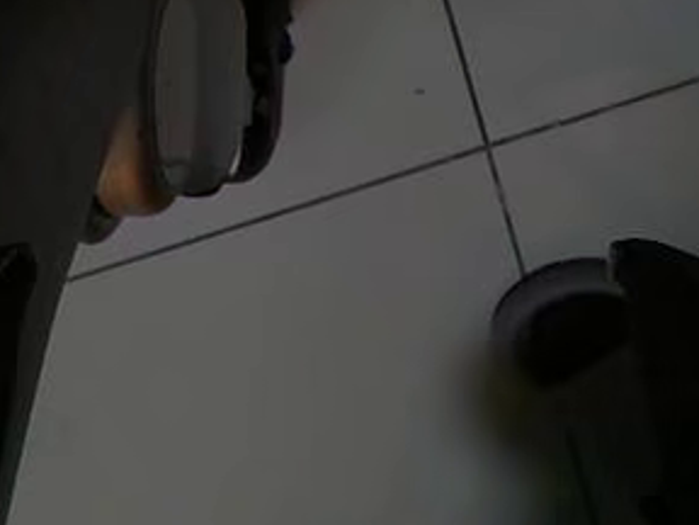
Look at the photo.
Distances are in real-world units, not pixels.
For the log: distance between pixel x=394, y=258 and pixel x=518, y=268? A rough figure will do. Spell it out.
seventy-five millimetres

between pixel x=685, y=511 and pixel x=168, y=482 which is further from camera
pixel x=168, y=482

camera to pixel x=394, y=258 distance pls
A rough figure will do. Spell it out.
six hundred eighteen millimetres

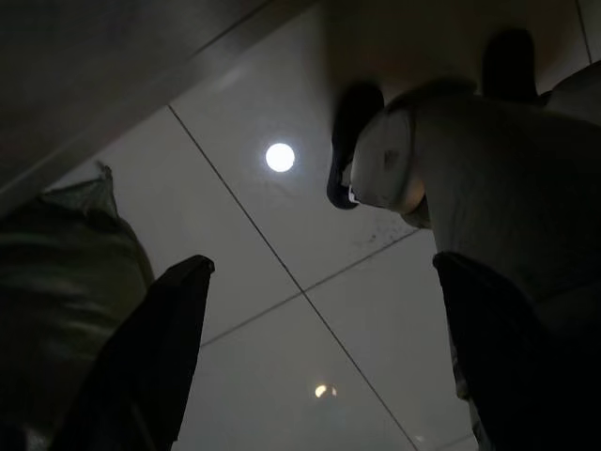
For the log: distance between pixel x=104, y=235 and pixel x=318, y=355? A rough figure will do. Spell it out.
four hundred thirty-six millimetres

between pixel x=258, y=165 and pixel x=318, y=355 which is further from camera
pixel x=318, y=355

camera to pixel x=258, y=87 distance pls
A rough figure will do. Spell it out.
five hundred fifty-one millimetres

